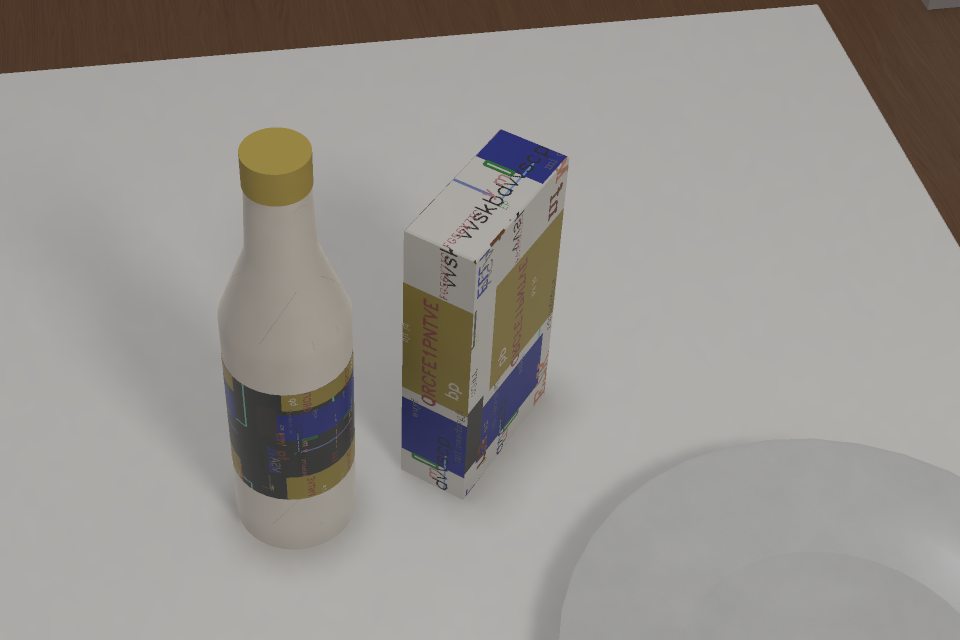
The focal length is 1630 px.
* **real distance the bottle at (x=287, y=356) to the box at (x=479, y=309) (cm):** 9
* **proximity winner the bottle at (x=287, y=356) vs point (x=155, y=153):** bottle at (x=287, y=356)
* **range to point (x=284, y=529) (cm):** 80
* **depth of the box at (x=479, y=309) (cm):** 74
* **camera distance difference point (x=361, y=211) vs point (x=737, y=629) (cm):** 20
